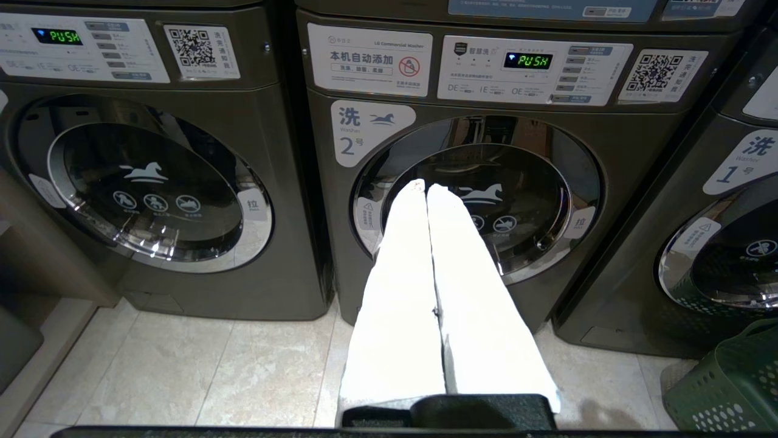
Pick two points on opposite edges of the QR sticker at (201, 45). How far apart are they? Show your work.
True size ≈ 8.3 cm
Edge pixels: (201, 77), (202, 26)
Size in pixels = sqrt((202 - 201)^2 + (77 - 26)^2) = 51 px
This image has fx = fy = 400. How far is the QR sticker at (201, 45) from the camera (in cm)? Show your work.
Depth = focal length * true size / size in pixels = 400 * 8.3 / 51 = 65.1 cm
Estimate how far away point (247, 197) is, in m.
0.888
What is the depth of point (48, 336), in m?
1.260
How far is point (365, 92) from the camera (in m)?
0.668
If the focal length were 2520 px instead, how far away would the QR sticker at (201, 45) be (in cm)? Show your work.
Depth = focal length * true size / size in pixels = 2520 * 8.3 / 51 = 410.1 cm
